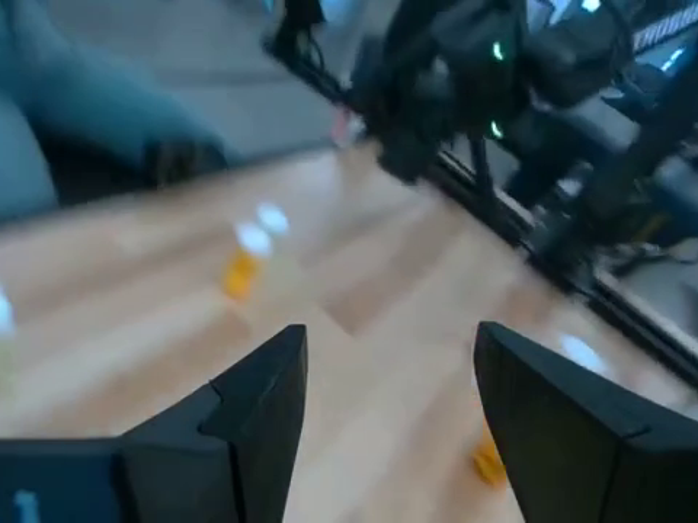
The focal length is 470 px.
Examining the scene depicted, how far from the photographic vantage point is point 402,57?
43.3 cm

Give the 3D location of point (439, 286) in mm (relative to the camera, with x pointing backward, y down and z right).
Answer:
(-569, 31, 110)

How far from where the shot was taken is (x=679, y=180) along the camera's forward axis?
110.0 cm

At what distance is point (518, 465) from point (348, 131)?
27.15 inches

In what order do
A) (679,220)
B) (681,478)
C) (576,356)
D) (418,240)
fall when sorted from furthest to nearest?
1. (679,220)
2. (418,240)
3. (576,356)
4. (681,478)

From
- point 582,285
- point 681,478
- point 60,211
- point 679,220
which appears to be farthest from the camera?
point 679,220

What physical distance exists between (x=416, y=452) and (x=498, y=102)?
30.9 centimetres

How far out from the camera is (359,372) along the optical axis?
1.349 feet

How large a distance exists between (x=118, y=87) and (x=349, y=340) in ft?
1.111

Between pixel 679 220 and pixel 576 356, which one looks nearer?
pixel 576 356

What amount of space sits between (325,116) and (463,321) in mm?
415

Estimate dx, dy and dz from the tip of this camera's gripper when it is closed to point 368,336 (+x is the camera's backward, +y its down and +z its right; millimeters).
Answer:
(-341, 52, 8)

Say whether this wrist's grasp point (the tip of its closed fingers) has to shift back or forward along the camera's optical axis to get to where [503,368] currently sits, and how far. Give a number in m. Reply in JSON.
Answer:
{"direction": "back", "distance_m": 0.021}

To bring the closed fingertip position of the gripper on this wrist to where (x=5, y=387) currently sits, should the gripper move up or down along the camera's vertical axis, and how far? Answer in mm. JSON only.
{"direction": "down", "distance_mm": 55}

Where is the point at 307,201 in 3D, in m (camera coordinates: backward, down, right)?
(-0.571, -0.073, -0.050)

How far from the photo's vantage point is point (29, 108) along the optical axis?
1.490 feet

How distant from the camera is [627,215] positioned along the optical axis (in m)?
0.639

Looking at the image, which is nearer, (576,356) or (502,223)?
(576,356)

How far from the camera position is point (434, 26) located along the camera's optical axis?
1.297 ft

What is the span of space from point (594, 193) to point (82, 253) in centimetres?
62.0

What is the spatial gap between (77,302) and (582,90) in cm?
44.9

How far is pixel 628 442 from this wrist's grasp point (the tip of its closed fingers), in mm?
58

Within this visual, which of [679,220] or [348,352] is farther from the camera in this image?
[679,220]

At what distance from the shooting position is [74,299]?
33.6 centimetres

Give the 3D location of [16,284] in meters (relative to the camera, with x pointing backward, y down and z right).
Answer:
(-0.325, 0.016, -0.231)

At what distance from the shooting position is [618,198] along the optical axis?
2.052 ft

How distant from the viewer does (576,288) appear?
2.317ft
